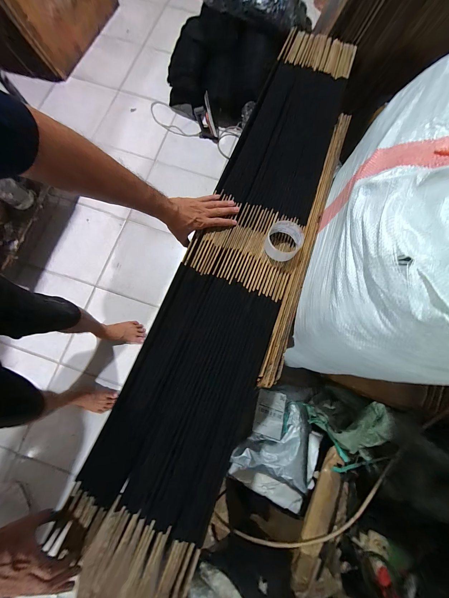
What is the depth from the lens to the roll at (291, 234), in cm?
51.7
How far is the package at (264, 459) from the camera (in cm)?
75.3
